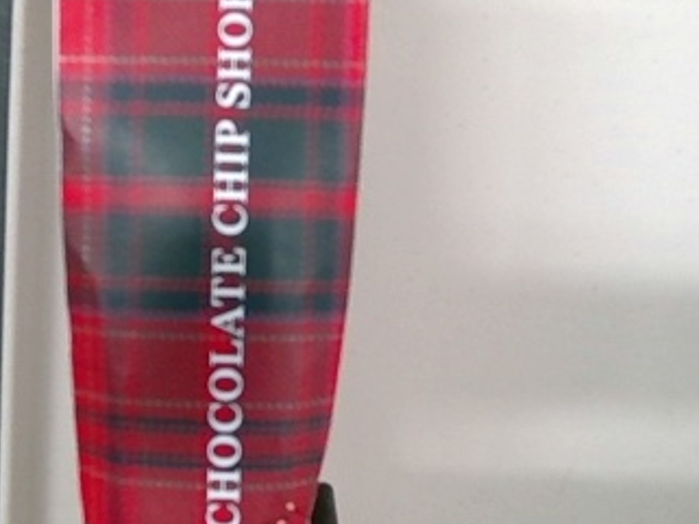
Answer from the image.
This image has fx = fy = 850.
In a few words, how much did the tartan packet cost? Can't tell from the photo.
How far off is the spot at [658, 262] from whoever took this picture (cm)? Number only. 22.5
Looking at this photo, what's the depth of pixel [31, 385] (cm)? Number only. 20.8
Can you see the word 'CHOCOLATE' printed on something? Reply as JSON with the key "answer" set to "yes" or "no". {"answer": "yes"}
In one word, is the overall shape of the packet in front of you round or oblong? Oblong
Order pixel [244, 466] and pixel [549, 79] by distance to the camera: which is closest? pixel [244, 466]
